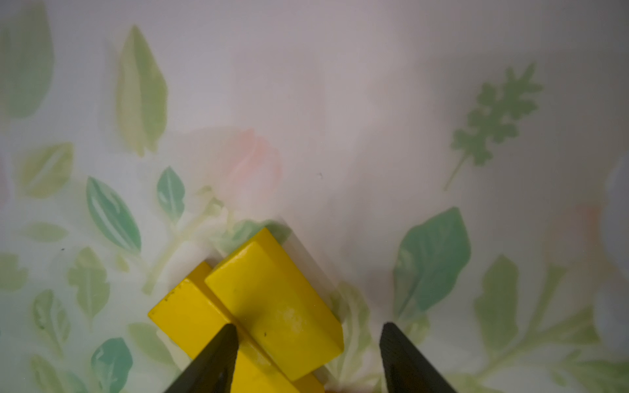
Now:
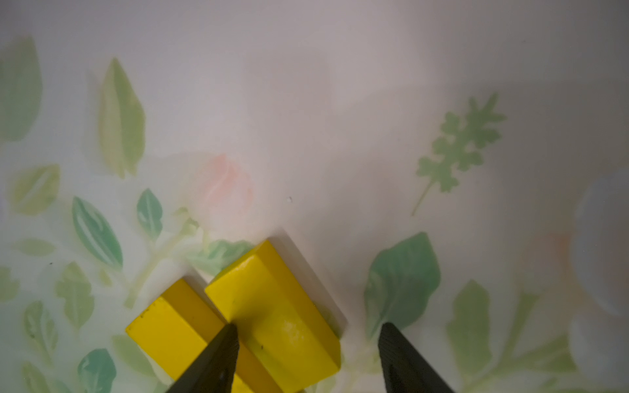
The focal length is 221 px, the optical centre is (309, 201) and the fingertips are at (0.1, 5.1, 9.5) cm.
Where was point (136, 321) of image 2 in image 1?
[160, 305]
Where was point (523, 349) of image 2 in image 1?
[549, 323]
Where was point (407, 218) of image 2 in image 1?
[439, 193]
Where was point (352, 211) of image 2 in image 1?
[384, 187]
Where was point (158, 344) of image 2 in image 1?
[183, 329]
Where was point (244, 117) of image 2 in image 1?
[274, 90]
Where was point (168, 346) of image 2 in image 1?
[191, 329]
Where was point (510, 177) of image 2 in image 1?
[544, 149]
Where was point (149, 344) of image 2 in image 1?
[173, 329]
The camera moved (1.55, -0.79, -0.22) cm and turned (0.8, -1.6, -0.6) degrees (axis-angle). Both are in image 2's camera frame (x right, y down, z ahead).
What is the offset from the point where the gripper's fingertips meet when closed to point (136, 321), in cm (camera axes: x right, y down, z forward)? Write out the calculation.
Same point in image 1: (160, 305)
Lens distortion: small
With the camera's turn undone = (160, 305) rotated by (-0.8, 1.6, 0.6) degrees = (167, 305)
Shift in x = 167 − 136 = 31 px
Pixels from centre = 167 − 309 = -142 px
Depth = (focal length × move right − pixels from centre × move ahead) ÷ shift = (221 × 1.55 − (-142) × (-0.22)) ÷ 31 = (342.55 − 31.24) ÷ 31 = 311.31 ÷ 31 = 10.0 cm
Right of the camera ≈ -7.9 cm
Down from the camera ≈ 5.1 cm
Offset = (right, down, depth) − fingertips = (-7.9, 5.1, 10.0) − (0.1, 5.1, 9.5) = (-8.0, 0.0, 0.5) cm
Between the fingers? no
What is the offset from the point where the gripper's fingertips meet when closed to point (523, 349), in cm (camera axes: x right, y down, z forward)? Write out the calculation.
Same point in image 1: (549, 323)
Lens distortion: small
With the camera's turn undone = (549, 323) rotated by (-0.8, 1.6, 0.6) degrees = (564, 334)
Shift in x = 564 − 523 = 41 px
Pixels from centre = 564 − 309 = 255 px
Depth = (focal length × move right − pixels from centre × move ahead) ÷ shift = (221 × 1.55 − 255 × (-0.22)) ÷ 41 = (342.55 − (-56.1)) ÷ 41 = 398.65 ÷ 41 = 9.7 cm
Right of the camera ≈ 9.5 cm
Down from the camera ≈ 6.1 cm
Offset = (right, down, depth) − fingertips = (9.5, 6.1, 9.7) − (0.1, 5.1, 9.5) = (9.4, 1.0, 0.2) cm
Between the fingers? no
